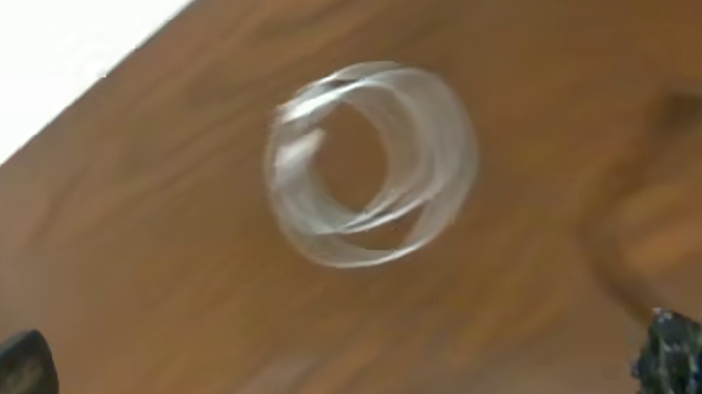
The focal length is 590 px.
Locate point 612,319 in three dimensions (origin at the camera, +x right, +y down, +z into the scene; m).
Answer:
(0.139, 0.065, 0.318)

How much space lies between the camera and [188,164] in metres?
0.456

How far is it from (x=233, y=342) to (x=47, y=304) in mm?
202

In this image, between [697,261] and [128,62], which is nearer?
[697,261]

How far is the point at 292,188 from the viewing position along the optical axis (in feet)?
1.351

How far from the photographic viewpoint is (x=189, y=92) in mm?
466

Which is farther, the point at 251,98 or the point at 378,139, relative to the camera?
the point at 251,98

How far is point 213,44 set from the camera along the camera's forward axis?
462 mm

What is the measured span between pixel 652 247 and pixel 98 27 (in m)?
0.433

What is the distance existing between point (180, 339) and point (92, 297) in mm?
100

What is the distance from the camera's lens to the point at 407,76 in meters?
0.385

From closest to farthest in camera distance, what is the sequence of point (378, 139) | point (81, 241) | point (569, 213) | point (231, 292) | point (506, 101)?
1. point (569, 213)
2. point (506, 101)
3. point (378, 139)
4. point (231, 292)
5. point (81, 241)

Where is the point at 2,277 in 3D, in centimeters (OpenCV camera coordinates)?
(-32.6, 7.6, 53.6)

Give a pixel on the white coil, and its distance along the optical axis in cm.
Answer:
(369, 166), 38.9 cm

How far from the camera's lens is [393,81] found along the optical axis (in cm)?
38.9

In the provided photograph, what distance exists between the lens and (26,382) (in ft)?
0.285

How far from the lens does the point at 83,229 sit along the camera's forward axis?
1.632 feet

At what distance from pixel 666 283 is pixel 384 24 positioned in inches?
9.18
